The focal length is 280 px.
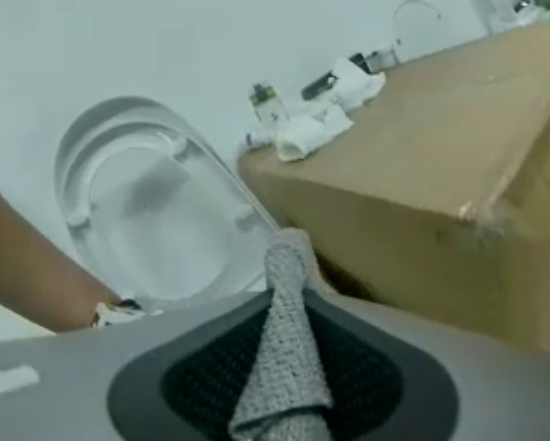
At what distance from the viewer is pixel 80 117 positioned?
0.529m

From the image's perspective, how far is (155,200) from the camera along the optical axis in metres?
0.603

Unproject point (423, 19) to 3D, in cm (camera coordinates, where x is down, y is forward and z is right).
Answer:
(-69.6, 73.4, 52.9)

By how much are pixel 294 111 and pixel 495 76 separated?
449 millimetres

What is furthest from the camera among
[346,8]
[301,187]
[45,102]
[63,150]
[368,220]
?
[346,8]

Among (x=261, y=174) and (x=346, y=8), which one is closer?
(x=261, y=174)

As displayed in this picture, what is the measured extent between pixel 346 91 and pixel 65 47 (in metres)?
0.863

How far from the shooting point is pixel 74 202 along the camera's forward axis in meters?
0.489

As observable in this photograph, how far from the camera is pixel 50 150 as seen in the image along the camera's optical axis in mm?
718

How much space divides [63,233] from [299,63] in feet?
3.152

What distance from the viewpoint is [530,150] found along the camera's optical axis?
16.4 centimetres

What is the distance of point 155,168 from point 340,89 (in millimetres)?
506

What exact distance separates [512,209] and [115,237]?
625 millimetres

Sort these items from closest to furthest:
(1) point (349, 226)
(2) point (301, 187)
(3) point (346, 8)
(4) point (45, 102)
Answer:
(1) point (349, 226) → (2) point (301, 187) → (4) point (45, 102) → (3) point (346, 8)

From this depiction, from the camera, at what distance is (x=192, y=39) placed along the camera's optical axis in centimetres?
74.6

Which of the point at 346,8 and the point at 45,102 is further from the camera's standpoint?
the point at 346,8

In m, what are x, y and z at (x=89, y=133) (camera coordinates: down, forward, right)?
(-0.178, 0.561, -0.429)

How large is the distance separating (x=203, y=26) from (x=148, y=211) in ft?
2.004

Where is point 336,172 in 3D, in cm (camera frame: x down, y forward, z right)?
(-6.7, 38.4, 8.7)

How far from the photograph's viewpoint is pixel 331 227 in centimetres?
43.7

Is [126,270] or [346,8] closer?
[126,270]

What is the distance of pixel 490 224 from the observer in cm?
16.1

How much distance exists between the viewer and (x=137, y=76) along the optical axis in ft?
2.413
